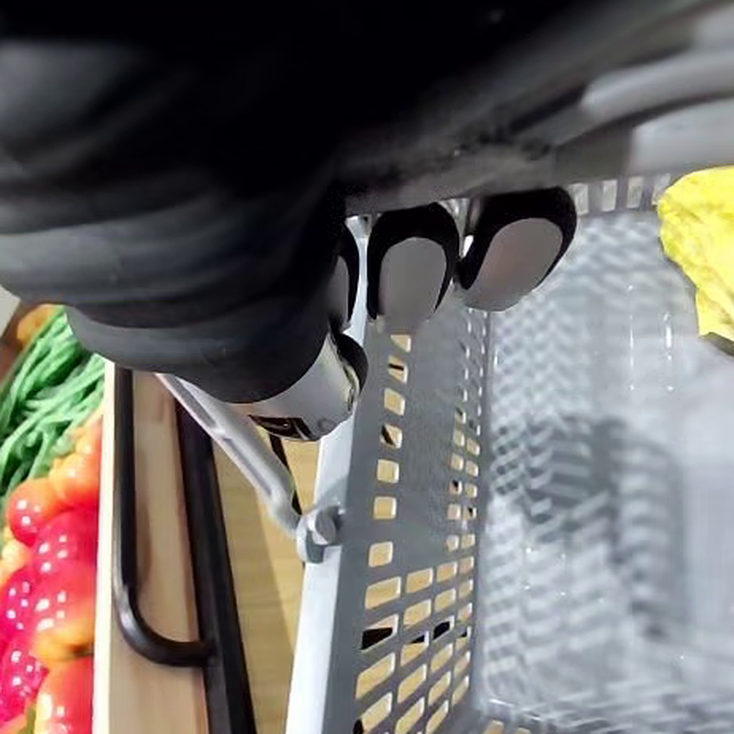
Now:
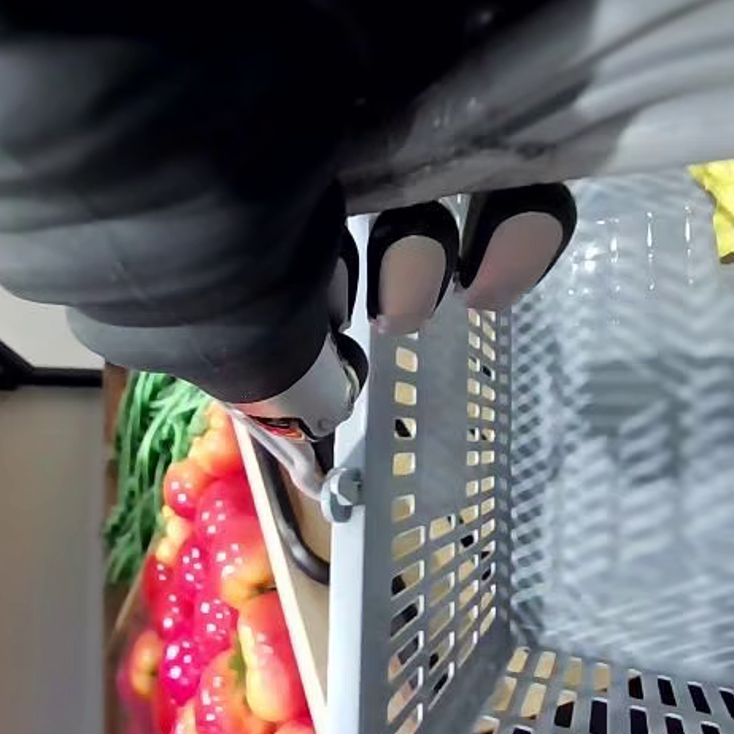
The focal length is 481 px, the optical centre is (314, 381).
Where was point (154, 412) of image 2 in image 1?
[28, 412]
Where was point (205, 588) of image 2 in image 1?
[23, 632]
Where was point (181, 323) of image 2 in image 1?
on the gripper
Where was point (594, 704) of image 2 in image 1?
out of view
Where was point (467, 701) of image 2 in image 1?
out of view
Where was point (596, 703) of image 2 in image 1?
out of view
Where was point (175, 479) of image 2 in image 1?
[24, 497]
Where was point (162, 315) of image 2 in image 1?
on the gripper
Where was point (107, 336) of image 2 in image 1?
on the gripper
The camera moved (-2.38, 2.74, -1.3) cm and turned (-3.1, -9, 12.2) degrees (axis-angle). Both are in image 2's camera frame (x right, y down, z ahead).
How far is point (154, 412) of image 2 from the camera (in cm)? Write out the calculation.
Match in image 1: (28, 412)
Lens distortion: small
Without the rotation = (28, 412) rotated by (3.1, 9, -12.2) degrees = (132, 432)
Parallax in x = 132 - 154 = -22 px
Pixels from centre = 132 - 314 = -182 px
Depth = (focal length · move right - pixels from centre · move ahead) / parallax = (481 · (-2.38) - (-182) · (-1.3)) / (-22) = (-1144.78 - 236.6) / (-22) = -1381.38 / (-22) = 62.8 cm
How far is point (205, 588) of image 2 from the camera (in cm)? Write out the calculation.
Match in image 1: (23, 632)
Lens distortion: small
Without the rotation = (23, 632) rotated by (3.1, 9, -12.2) degrees = (173, 627)
Parallax in y = 627 - 588 = 39 px
Pixels from centre = 627 - 381 = 246 px
Depth = (focal length · move down - pixels from centre · move ahead) / parallax = (481 · 2.74 - 246 · (-1.3)) / 39 = (1317.94 - (-319.8)) / 39 = 1637.74 / 39 = 42.0 cm
